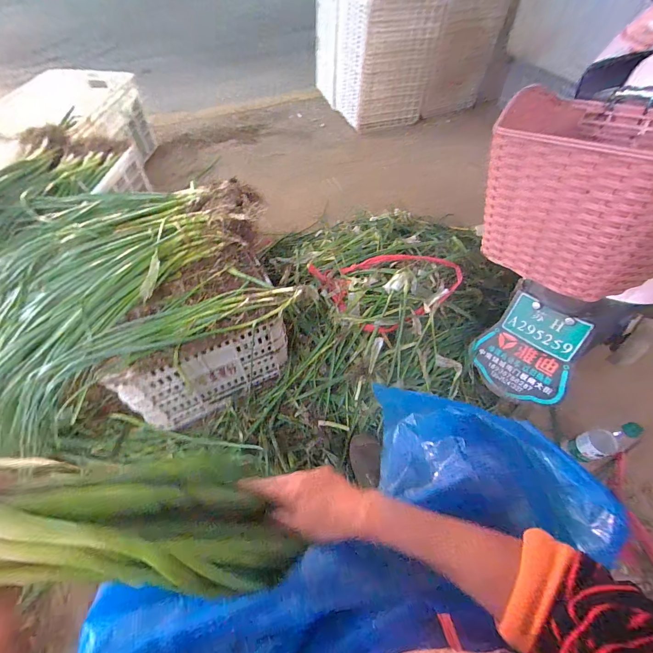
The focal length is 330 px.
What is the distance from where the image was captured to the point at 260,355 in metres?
0.867

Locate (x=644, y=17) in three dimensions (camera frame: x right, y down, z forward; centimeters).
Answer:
(65.9, -64.2, 69.3)

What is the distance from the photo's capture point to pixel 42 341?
2.439ft

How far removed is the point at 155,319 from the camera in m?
0.747

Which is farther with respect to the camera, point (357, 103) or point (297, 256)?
point (357, 103)

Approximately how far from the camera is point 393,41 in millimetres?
1212

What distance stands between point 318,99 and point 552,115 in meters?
1.361

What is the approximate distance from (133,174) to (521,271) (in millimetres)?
1175

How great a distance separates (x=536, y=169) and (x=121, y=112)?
59.68 inches

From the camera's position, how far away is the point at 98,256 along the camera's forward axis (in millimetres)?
781

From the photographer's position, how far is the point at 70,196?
3.058 feet

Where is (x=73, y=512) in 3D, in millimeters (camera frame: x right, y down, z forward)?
(-179, 131, 236)

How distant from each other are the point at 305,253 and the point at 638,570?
41.66 inches

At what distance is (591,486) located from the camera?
0.370m

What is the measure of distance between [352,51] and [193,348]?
131.2 centimetres

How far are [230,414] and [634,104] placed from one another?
1010mm

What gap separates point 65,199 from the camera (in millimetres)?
925

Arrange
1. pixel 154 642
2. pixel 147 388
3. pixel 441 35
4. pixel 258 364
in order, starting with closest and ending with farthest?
pixel 154 642 → pixel 147 388 → pixel 258 364 → pixel 441 35

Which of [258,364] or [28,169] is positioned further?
[28,169]

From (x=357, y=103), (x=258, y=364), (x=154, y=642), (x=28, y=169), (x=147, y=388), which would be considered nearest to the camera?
(x=154, y=642)

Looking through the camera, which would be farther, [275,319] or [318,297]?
[318,297]

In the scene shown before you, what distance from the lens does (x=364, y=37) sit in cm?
121.5

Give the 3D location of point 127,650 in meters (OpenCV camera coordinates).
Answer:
(-0.191, 0.312, 0.321)
